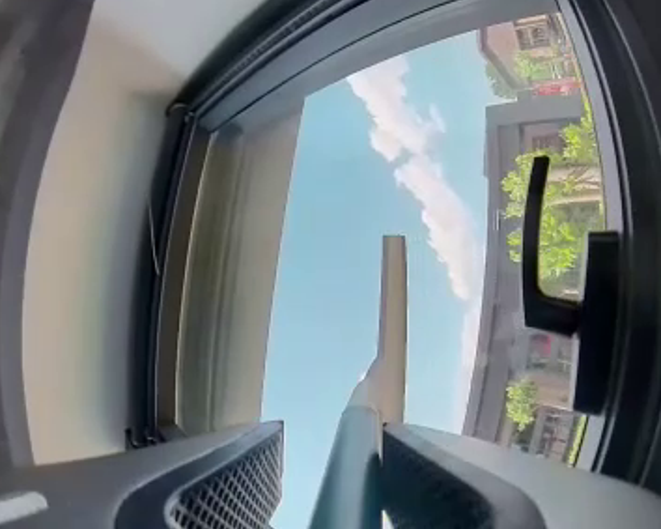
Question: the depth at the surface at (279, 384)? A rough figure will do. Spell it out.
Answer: Fifty-three centimetres.

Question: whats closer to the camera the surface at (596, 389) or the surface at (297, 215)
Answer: The surface at (596, 389).

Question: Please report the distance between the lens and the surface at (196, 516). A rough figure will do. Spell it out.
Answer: Five centimetres.

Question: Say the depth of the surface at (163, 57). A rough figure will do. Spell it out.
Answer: Forty-five centimetres.

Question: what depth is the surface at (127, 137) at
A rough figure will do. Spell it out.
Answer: Fifty-seven centimetres.

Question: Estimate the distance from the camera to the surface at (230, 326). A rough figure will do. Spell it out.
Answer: Sixty-three centimetres.

